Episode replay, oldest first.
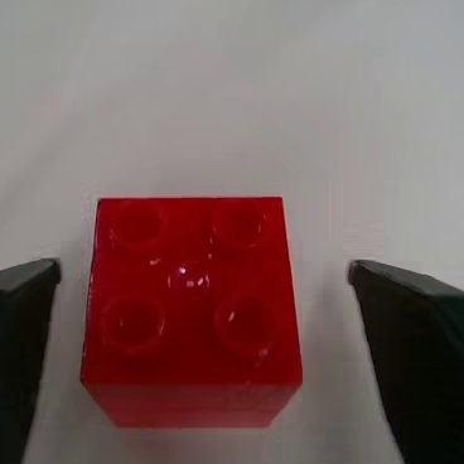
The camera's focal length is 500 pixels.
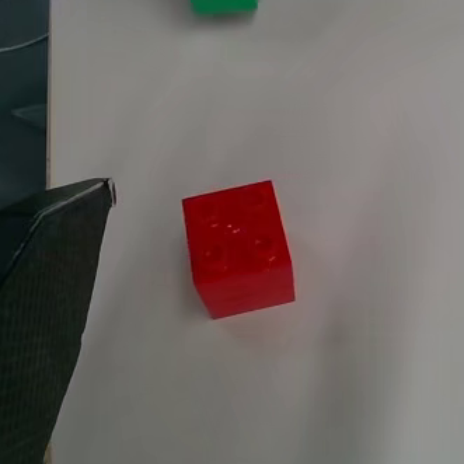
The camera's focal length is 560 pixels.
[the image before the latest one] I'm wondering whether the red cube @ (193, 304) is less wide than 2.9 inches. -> yes
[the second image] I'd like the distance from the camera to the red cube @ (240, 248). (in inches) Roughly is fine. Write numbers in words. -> seven inches
